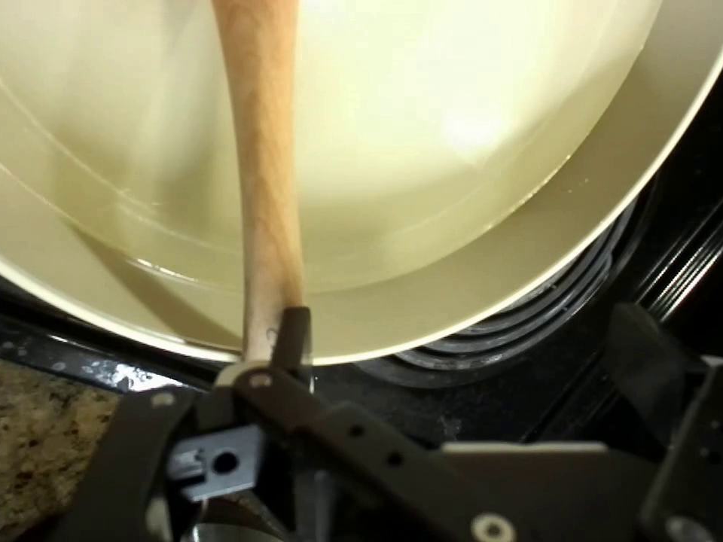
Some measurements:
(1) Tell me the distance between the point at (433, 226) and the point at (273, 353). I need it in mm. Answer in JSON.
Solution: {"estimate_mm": 126}
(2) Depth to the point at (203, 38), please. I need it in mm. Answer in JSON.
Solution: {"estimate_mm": 173}
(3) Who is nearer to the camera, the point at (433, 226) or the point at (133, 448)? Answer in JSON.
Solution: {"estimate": "point at (133, 448)"}
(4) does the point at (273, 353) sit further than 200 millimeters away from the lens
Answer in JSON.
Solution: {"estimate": false}
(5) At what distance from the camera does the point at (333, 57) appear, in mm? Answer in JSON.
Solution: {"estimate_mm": 199}
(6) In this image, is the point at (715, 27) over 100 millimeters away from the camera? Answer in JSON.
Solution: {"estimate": true}
